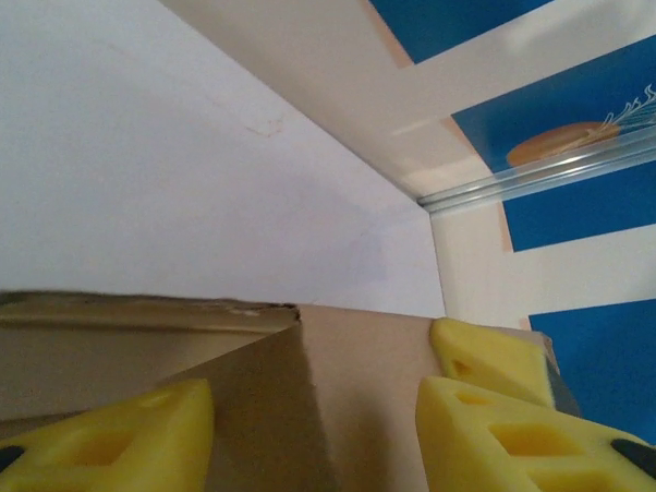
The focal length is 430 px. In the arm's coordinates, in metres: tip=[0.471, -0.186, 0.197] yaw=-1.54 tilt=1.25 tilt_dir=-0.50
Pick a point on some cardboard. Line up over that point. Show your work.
Cardboard: at (313, 384)
Spot straight below the gripper: (315, 398)
Gap right in the image ≈ -0.010 m
Gap up in the image ≈ 0.001 m
Image right, in the arm's axes = (cos(yaw), sin(yaw)) = (cos(-1.54), sin(-1.54)) = (0.031, -1.000)
Image up, in the arm's axes = (-sin(yaw), cos(yaw)) = (1.000, 0.031)
Move = gap right × image right + gap up × image up = -0.010 × (0.031, -1.000) + 0.001 × (1.000, 0.031) = (0.001, 0.010) m
Goal = tip + move = (0.471, -0.186) + (0.001, 0.010) = (0.472, -0.176) m
Length of the move = √(0.001² + 0.010²) = 0.010 m
Lined up already (within 0.02 m)? 0.010 < 0.02, so yes
